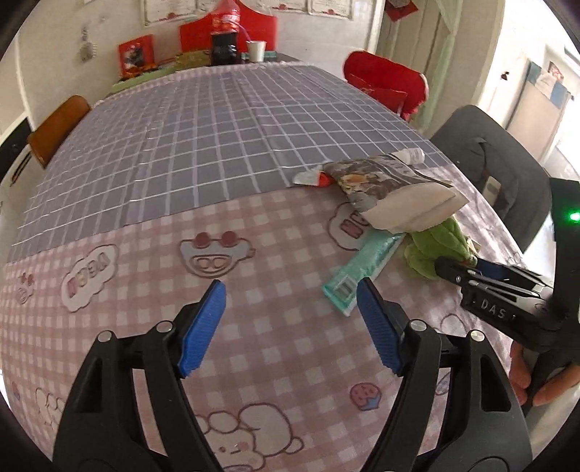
### Need to know the nearer one: the pink checked tablecloth near (275, 225) or the white cup near (255, 50). Use a full sentence.
Comparing the pink checked tablecloth near (275, 225) with the white cup near (255, 50), the nearer to the camera is the pink checked tablecloth.

### In this image, which is closer: the red-draped chair near (384, 84) or the spot at pixel (158, 273)? Use a full sentence.
Measured from the camera, the closer of the red-draped chair near (384, 84) and the spot at pixel (158, 273) is the spot at pixel (158, 273).

### Checking: how far is the teal wrapper near (358, 268) from the red-draped chair near (384, 84) in meters? Use a full sentence.
distance from the teal wrapper near (358, 268) to the red-draped chair near (384, 84) is roughly 0.923 meters

### what is distance of the teal wrapper near (358, 268) to the camera
[meters] Use a full sentence.
The teal wrapper near (358, 268) has a depth from the camera of 0.177 meters.

### What's the 3D distance the white cup near (255, 50) to the grey printed bag near (369, 178) in meters? Use a full sentence.
A straight line from the white cup near (255, 50) to the grey printed bag near (369, 178) would be 0.798 meters long.

### How far are the pink checked tablecloth near (275, 225) and the green plush leaf near (435, 247) from each other in meters? Use a full sentence.
Between the pink checked tablecloth near (275, 225) and the green plush leaf near (435, 247), the distance is 0.151 meters.

